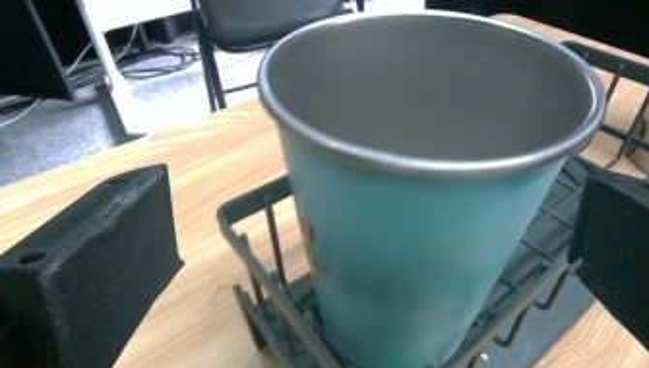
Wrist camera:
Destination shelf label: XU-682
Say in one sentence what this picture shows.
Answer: A teal metal cup stands in a dark wire rack on a wooden table, between two black gripper fingers.
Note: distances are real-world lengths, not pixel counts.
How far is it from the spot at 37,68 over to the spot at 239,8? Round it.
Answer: 77 centimetres
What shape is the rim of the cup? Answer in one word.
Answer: Round
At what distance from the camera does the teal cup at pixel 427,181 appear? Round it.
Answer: 8 centimetres
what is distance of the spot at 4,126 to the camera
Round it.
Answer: 155 centimetres
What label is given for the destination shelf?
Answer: XU-682
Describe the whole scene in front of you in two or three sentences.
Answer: A teal cup with a bare metal rim sits in a dark wire rack on a light wood-grain table, with your black gripper fingers on either side. Behind the table there is a dark chair, a white support and some cables on a grey floor.
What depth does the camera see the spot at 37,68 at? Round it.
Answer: 137 centimetres
